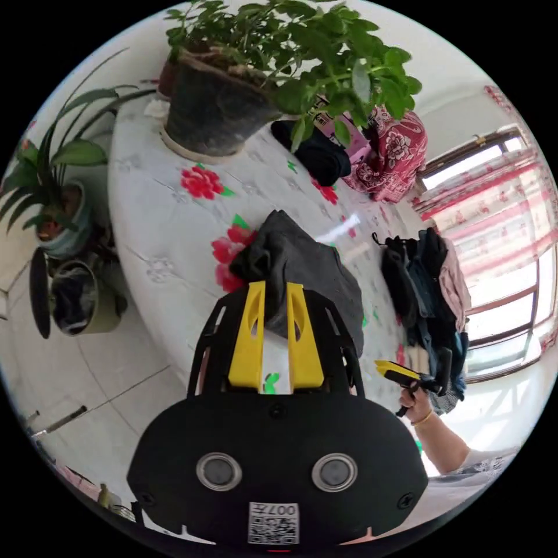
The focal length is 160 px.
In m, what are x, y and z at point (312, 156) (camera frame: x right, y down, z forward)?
(0.104, -0.414, 0.436)

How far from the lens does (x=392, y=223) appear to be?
1096 millimetres

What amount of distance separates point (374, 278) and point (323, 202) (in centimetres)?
32.9

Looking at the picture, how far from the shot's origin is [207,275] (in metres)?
0.208

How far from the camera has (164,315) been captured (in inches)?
6.47

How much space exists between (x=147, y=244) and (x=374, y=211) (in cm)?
109.6

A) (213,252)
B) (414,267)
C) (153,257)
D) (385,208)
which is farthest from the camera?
(385,208)

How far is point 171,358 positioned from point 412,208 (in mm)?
2082

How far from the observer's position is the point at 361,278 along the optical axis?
479mm

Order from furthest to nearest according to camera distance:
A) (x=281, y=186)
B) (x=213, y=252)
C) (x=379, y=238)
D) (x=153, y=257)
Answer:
(x=379, y=238)
(x=281, y=186)
(x=213, y=252)
(x=153, y=257)

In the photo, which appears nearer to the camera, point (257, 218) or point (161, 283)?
point (161, 283)

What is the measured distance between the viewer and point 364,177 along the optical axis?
0.713m

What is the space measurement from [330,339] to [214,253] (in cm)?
20.2

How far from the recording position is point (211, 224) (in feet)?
0.757

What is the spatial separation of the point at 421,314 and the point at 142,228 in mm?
998

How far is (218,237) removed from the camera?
9.22 inches

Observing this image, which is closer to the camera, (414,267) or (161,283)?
(161,283)

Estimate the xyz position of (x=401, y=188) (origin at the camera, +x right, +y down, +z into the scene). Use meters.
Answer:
(1.098, -0.868, 1.094)

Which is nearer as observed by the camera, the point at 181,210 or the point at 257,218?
the point at 181,210

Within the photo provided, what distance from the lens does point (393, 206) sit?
1391mm

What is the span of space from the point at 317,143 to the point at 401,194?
4.593 feet

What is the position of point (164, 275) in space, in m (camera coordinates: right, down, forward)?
(-0.146, -0.010, 0.174)

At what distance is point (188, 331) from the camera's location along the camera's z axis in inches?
6.90
